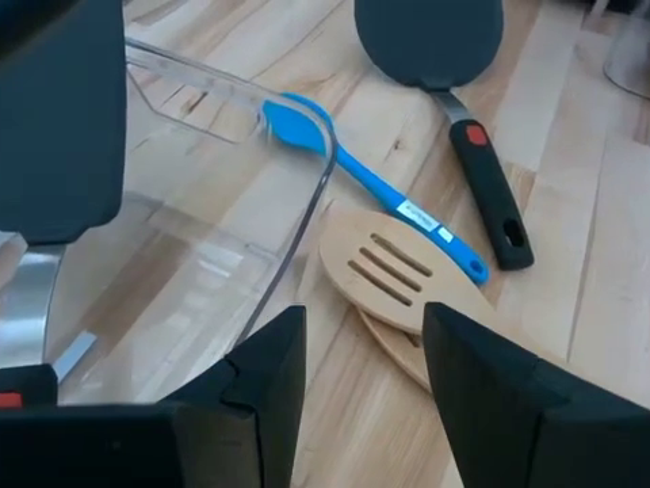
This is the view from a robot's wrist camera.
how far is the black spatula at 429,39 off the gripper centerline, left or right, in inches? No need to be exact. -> 3 inches right
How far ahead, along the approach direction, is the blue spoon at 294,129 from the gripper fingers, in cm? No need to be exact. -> 22 centimetres
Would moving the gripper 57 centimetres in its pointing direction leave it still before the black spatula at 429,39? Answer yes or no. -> no
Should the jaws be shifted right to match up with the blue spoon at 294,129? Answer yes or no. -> no
